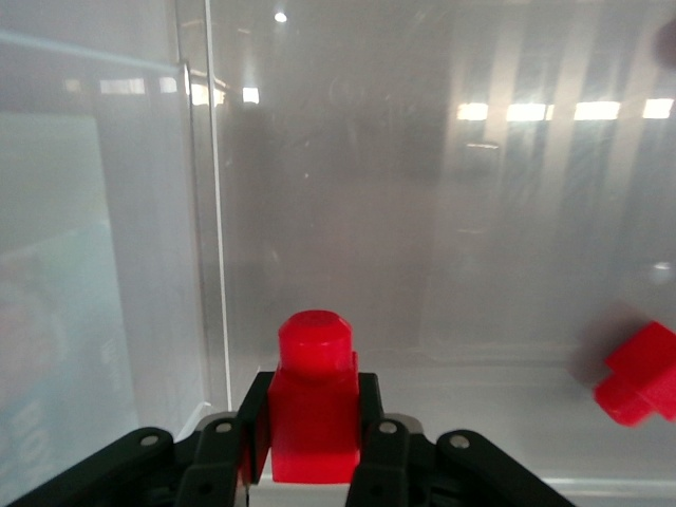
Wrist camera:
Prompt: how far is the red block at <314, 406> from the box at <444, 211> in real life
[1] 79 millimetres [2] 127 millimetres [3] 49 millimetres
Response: 2

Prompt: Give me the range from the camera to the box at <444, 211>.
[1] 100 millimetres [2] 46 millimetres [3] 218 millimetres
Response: 3

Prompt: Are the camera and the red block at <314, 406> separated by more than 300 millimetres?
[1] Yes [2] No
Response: 2

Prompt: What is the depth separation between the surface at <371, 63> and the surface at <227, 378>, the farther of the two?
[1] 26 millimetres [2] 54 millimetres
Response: 2

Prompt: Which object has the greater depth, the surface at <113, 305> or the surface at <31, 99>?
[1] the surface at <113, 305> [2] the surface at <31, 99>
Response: 1

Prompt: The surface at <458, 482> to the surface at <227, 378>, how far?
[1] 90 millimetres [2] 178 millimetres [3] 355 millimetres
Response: 2

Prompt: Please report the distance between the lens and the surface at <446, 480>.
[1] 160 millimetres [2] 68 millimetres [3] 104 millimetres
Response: 3

